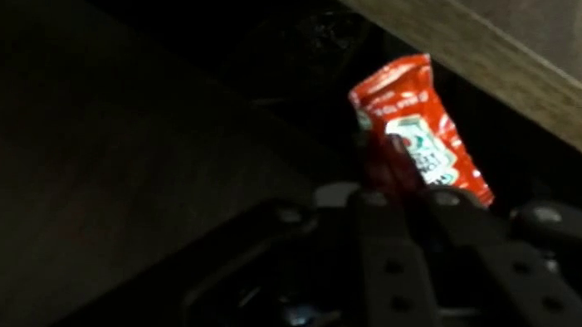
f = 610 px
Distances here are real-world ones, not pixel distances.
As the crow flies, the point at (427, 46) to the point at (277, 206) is six centimetres.
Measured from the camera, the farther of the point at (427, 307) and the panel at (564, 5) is the panel at (564, 5).
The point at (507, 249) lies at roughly ten centimetres from the camera.
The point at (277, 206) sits twelve centimetres from the camera.
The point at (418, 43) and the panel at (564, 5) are four centimetres apart.
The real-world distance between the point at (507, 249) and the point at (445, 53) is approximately seven centimetres.
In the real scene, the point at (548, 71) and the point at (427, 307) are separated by nine centimetres, point to point.
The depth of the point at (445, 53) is sixteen centimetres.
